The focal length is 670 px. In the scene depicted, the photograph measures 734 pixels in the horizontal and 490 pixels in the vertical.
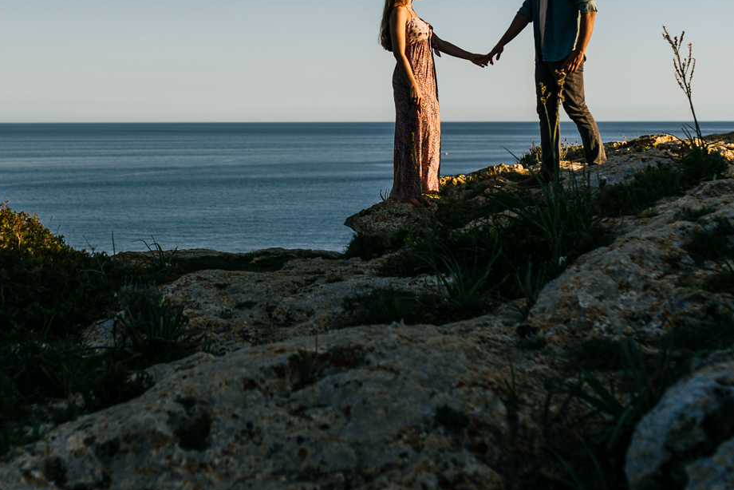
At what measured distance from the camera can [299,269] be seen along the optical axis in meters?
8.38

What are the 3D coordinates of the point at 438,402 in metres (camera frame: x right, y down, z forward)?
(0.39, 0.87, 3.77)

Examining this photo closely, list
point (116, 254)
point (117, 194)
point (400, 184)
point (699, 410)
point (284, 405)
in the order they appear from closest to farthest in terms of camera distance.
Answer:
point (699, 410) < point (284, 405) < point (116, 254) < point (400, 184) < point (117, 194)

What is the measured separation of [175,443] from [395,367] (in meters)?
1.33

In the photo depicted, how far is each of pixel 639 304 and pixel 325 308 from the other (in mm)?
2738

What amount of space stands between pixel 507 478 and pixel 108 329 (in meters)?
4.02

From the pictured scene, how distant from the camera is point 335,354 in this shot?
14.2 feet

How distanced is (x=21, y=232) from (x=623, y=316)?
622 centimetres

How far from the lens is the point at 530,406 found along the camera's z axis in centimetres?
388

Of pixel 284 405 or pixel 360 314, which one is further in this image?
pixel 360 314

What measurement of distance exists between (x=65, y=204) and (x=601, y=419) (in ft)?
180

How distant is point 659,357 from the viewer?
162 inches

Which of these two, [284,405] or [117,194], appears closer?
[284,405]

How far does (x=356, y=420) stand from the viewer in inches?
147

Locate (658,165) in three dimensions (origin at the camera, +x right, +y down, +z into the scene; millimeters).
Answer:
(3701, -1019, 8535)

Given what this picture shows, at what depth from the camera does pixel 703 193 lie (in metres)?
7.09

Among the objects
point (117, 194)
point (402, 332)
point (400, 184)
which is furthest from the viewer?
point (117, 194)

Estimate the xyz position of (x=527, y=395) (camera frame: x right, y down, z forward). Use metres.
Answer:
(0.94, 0.87, 4.00)

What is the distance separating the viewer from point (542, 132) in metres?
8.63

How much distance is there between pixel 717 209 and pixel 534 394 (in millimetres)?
3256

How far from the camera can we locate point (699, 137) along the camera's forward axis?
8.68 meters

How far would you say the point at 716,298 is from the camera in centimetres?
483

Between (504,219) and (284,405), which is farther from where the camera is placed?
(504,219)
